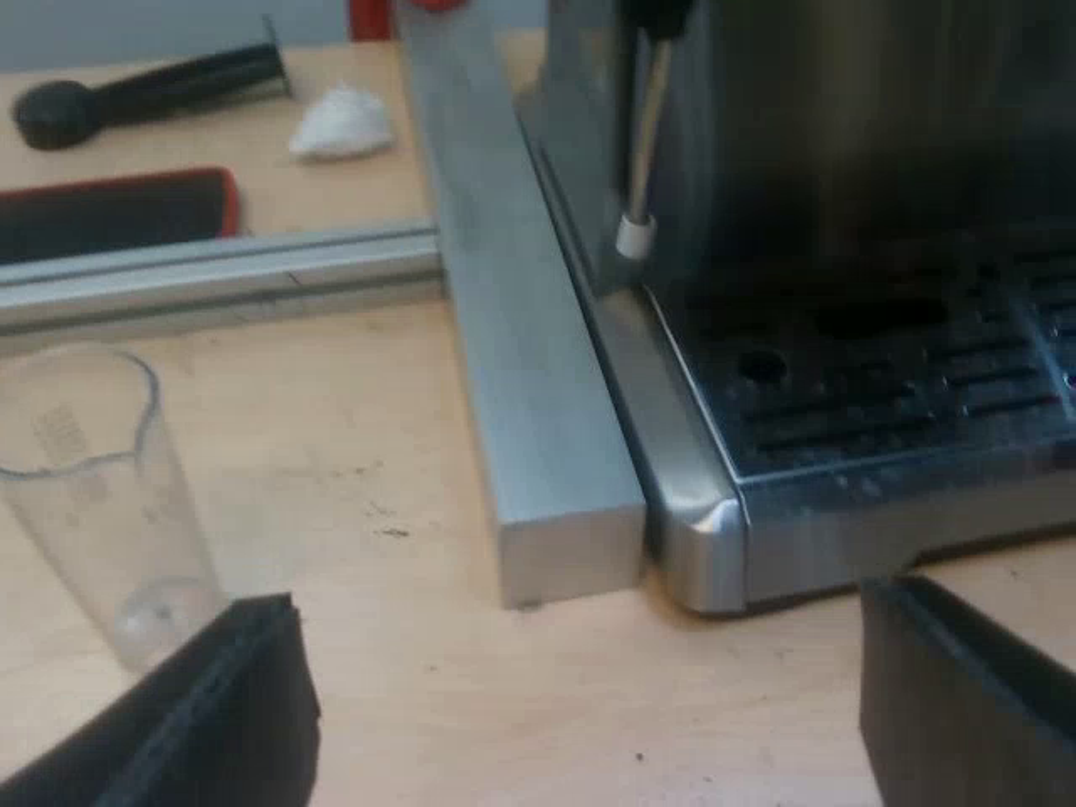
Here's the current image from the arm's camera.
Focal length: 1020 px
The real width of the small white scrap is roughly 0.05 m.
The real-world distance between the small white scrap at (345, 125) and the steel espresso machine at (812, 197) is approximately 0.28 m.
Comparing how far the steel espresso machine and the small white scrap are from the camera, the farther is the small white scrap.
